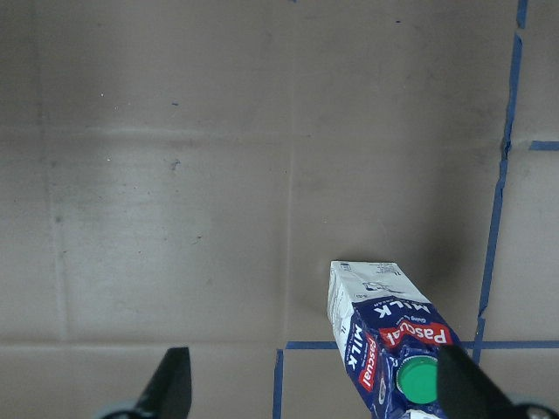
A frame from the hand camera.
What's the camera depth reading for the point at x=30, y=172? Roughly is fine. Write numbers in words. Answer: four hundred eighteen millimetres
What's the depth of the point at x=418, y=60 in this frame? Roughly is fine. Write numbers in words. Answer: four hundred fifteen millimetres
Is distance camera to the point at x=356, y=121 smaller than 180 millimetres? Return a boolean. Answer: false
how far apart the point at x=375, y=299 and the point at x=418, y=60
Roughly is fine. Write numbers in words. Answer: two hundred forty-eight millimetres
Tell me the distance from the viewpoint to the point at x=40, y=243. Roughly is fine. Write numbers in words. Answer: four hundred thirty-three millimetres
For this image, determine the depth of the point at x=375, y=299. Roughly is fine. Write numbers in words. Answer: three hundred forty-seven millimetres
